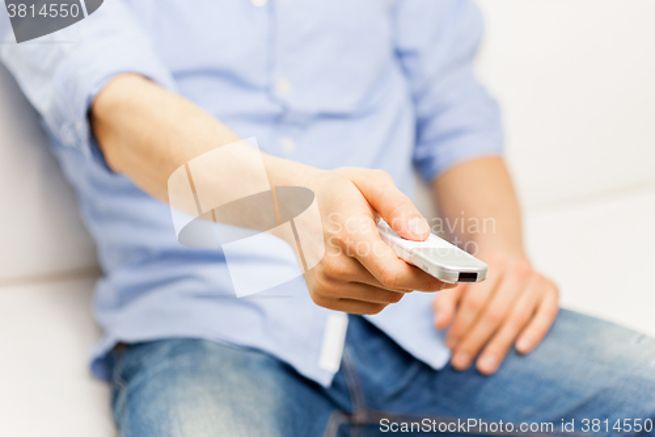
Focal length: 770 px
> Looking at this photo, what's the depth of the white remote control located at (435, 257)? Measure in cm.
~51 cm
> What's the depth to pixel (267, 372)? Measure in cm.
~76 cm
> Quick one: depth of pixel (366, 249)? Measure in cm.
~55 cm
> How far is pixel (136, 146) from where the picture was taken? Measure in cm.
~69 cm
